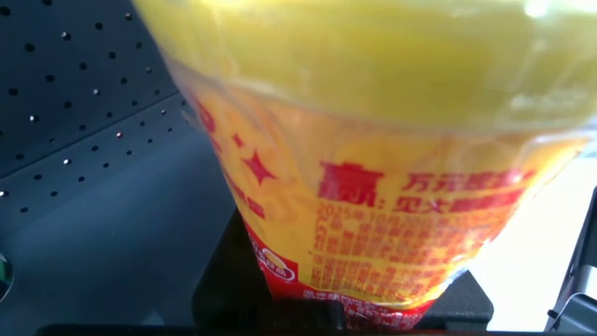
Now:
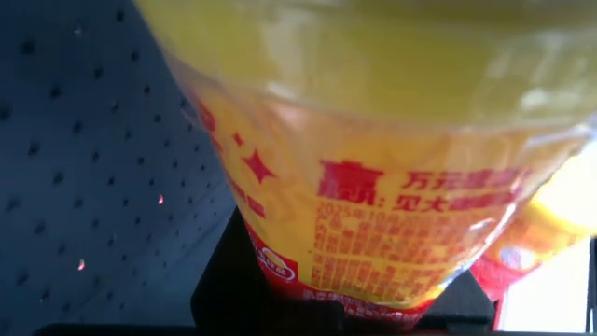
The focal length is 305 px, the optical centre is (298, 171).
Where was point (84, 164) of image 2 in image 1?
out of view
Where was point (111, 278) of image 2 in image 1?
[147, 110]
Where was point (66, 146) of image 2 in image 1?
out of view
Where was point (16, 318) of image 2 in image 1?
[80, 104]
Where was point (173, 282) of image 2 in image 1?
[194, 139]
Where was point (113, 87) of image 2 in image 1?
out of view
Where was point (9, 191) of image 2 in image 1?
out of view
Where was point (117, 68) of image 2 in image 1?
out of view
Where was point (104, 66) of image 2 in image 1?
out of view
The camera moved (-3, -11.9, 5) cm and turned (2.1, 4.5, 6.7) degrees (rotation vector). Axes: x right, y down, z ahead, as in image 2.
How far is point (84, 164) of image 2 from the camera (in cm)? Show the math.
Match in image 1: out of view, so can't triangulate
Depth ≈ 19.1 cm
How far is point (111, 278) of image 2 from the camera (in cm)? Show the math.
Match in image 1: (147, 110)
Lens distortion: small
With the camera's turn undone = (147, 110) rotated by (-2.1, -4.5, -6.7) degrees = (111, 139)
Parallax in y = 139 - 278 = -139 px
Pixels from centre = 139 - 171 = -32 px
Depth = (focal length * move down - pixels from centre * move ahead) / parallax = (305 * (-11.9) - (-32) * 5) / (-139) = (-3629.5 - (-160)) / (-139) = -3469.5 / (-139) = 25.0 cm
